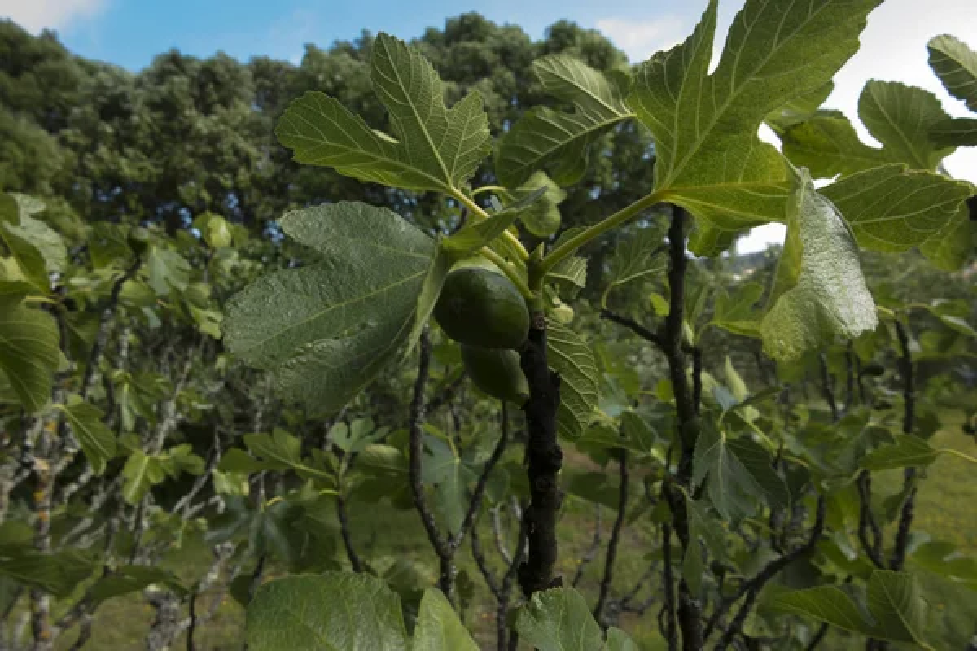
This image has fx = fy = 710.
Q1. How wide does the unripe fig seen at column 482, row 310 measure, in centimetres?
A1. 3.8cm.

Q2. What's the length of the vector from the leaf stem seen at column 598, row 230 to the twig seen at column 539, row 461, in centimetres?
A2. 12.4cm.

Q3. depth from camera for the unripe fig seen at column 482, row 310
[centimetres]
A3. 35.2cm.

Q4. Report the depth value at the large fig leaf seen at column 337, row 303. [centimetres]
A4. 31.7cm.

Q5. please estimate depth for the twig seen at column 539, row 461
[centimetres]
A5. 36.0cm.

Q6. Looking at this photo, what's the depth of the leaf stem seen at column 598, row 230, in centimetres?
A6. 37.2cm.

